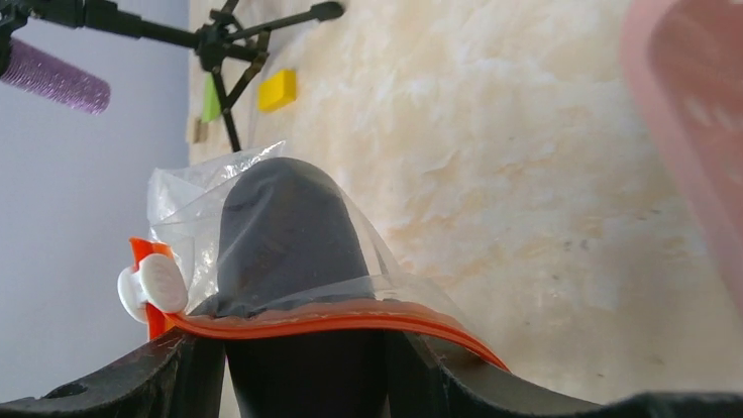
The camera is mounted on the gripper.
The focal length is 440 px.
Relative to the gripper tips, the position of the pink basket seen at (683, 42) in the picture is higher.
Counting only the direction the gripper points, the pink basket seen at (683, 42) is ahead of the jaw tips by 15 millimeters.
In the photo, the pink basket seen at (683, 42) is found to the right of the gripper.
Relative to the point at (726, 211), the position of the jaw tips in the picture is lower.
